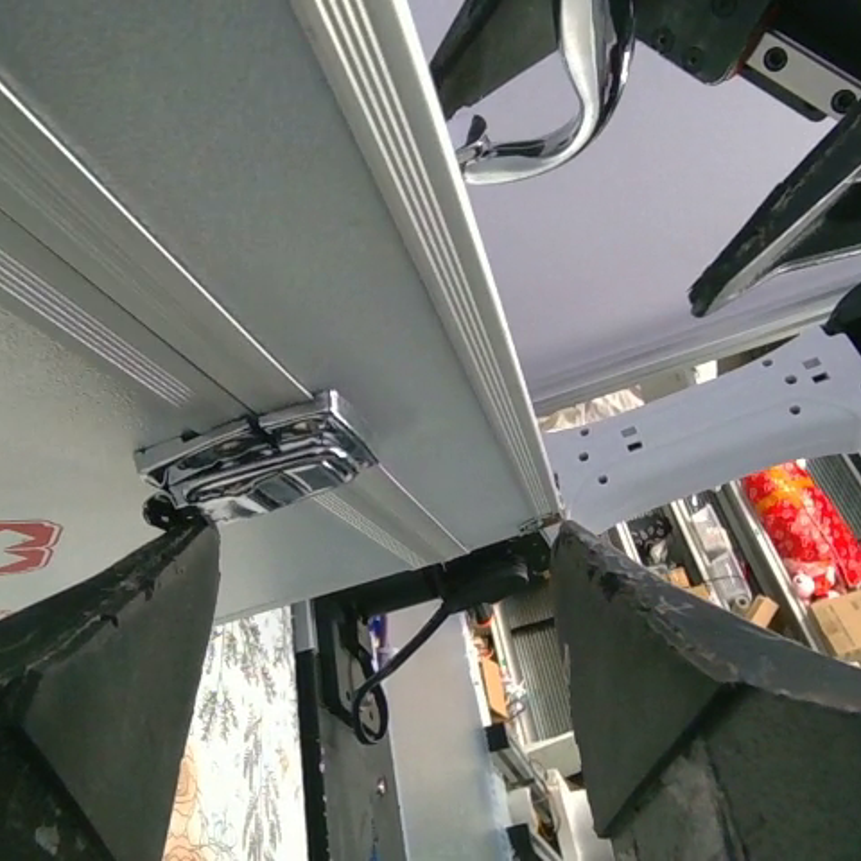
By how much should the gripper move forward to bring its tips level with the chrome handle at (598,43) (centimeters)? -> 7.7 cm
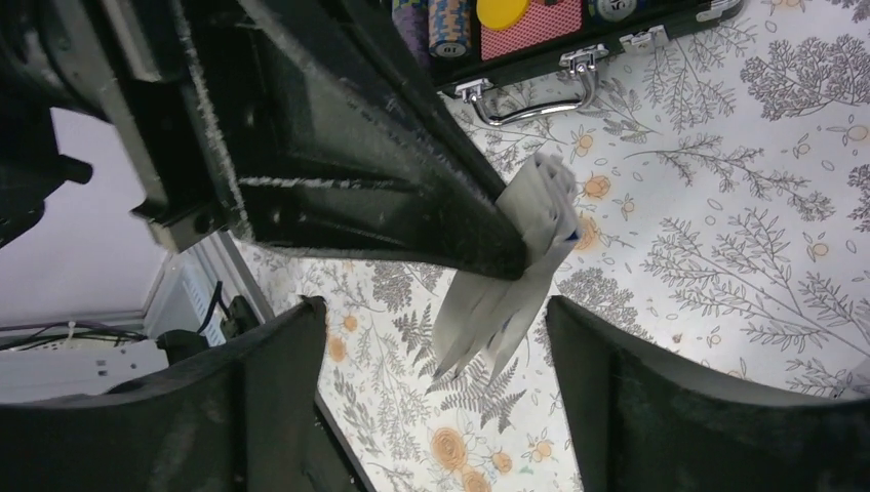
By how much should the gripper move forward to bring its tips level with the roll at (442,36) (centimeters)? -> 31.0 cm
